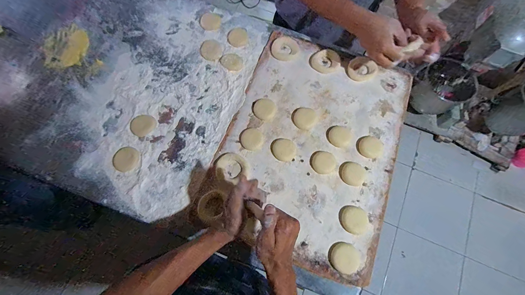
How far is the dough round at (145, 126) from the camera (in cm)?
58.4
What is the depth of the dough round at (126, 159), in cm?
55.3
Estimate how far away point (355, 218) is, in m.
0.515
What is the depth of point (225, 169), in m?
0.547
